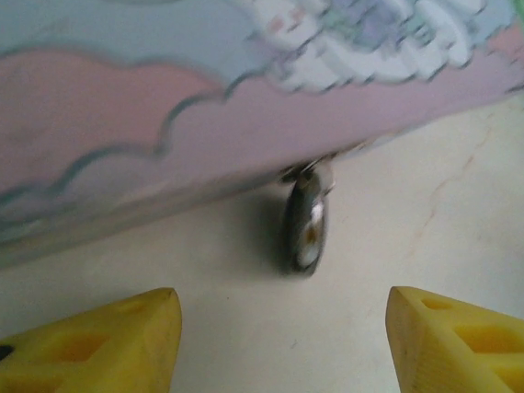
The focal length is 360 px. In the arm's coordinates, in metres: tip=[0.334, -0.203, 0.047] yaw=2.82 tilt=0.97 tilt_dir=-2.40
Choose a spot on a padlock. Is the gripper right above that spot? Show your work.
Padlock: pixel (306, 224)
Where the gripper would land: (227, 306)
Gap right in the picture ≈ 0.009 m
Gap up in the picture ≈ 0.022 m
Picture right, in the arm's axes = (cos(yaw), sin(yaw)) = (cos(2.82), sin(2.82)) = (-0.949, 0.316)
Picture up, in the arm's axes = (-sin(yaw), cos(yaw)) = (-0.316, -0.949)
Move = gap right × picture right + gap up × picture up = 0.009 × (-0.949, 0.316) + 0.022 × (-0.316, -0.949) = (-0.015, -0.018) m
Goal = tip + move = (0.334, -0.203) + (-0.015, -0.018) = (0.319, -0.221) m
Length of the move = √((-0.015)² + (-0.018)²) = 0.023 m
Lined up (within 0.02 m)? 0.023 ≥ 0.02, so no
